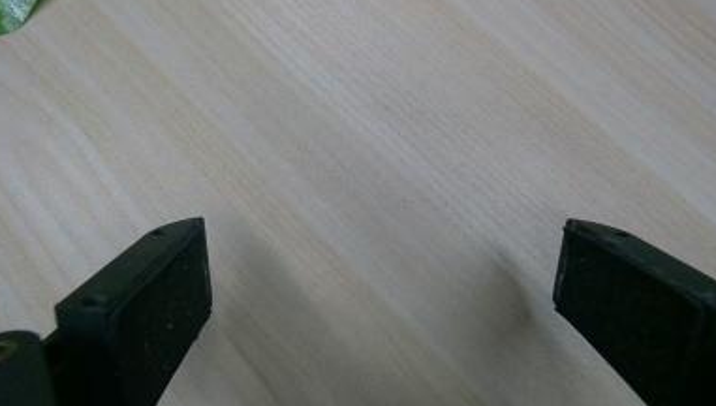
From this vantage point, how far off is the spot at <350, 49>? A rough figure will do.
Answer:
13 cm
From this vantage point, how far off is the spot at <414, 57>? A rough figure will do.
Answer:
13 cm
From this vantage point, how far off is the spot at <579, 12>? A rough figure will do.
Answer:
13 cm
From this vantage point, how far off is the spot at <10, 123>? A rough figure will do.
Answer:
12 cm
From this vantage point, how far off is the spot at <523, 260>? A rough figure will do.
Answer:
11 cm
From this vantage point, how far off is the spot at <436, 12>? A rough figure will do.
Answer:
13 cm
